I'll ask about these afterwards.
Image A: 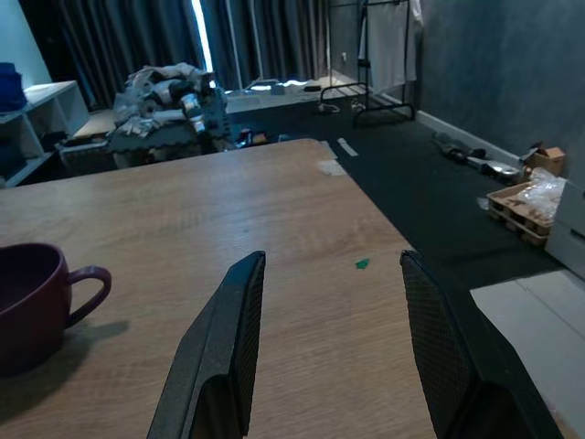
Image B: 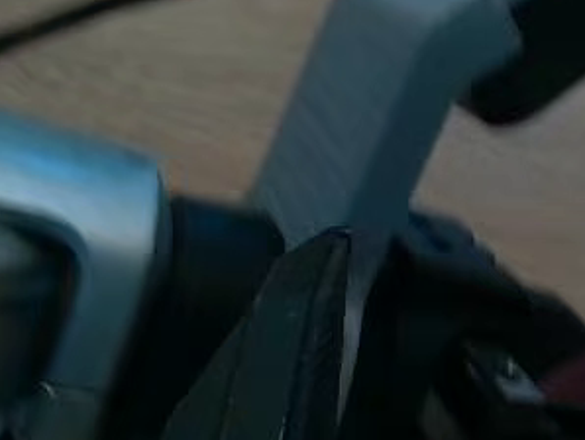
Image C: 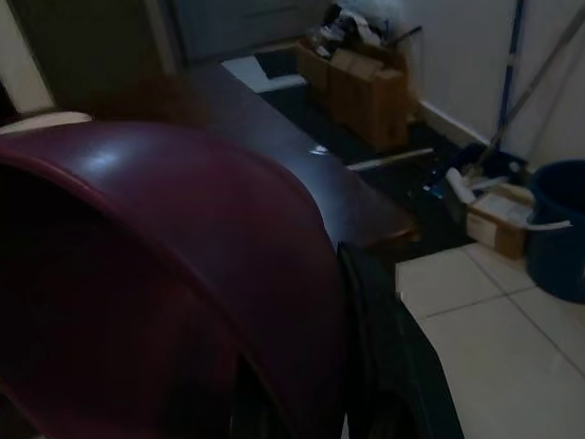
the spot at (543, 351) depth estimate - 974 mm.
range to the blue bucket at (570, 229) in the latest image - 957 mm.
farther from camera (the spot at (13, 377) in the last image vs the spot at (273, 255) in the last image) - The spot at (13, 377) in the last image.
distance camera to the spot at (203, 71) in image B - 294 mm.
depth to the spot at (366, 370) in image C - 68 mm.
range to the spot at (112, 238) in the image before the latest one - 132 mm.
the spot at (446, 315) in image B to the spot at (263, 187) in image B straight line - 47 mm.
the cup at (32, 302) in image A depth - 232 mm.
